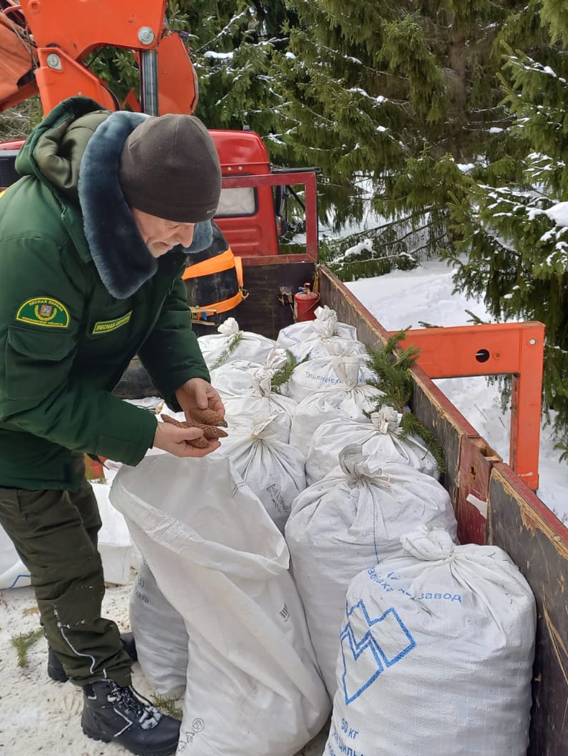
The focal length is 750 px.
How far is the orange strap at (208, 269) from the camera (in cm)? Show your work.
Opposite edges: (183, 274), (243, 282)
Real span ≈ 34.0 cm
Span in the image = √((243 - 183)² + (282 - 274)²) = 61 px
Distance from the camera = focal length · real span / span in the image = 750 · 34.0 / 61 = 418.0 cm
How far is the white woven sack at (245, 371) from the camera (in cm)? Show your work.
Opposite edges: (211, 373), (288, 375)
Real span ≈ 32.2 cm
Span in the image = √((288 - 211)² + (375 - 373)²) = 77 px
Distance from the camera = focal length · real span / span in the image = 750 · 32.2 / 77 = 313.6 cm
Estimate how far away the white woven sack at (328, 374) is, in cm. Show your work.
Opposite edges: (284, 391), (368, 368)
Real span ≈ 33.1 cm
Span in the image = √((368 - 284)² + (391 - 368)²) = 87 px
Distance from the camera = focal length · real span / span in the image = 750 · 33.1 / 87 = 285.3 cm
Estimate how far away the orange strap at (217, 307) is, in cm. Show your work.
Opposite edges: (191, 317), (244, 297)
Real span ≈ 32.0 cm
Span in the image = √((244 - 191)² + (317 - 297)²) = 57 px
Distance from the camera = focal length · real span / span in the image = 750 · 32.0 / 57 = 421.1 cm
